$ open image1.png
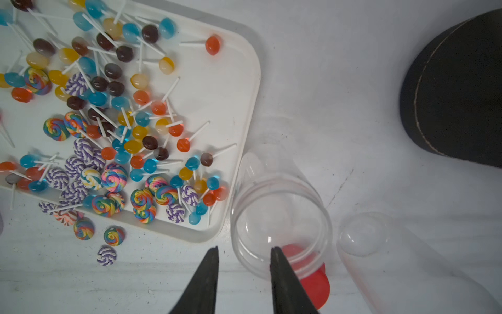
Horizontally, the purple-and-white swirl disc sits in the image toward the left.
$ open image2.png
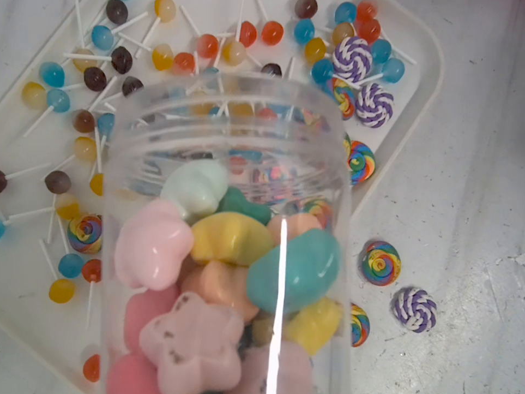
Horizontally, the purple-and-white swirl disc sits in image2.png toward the right.
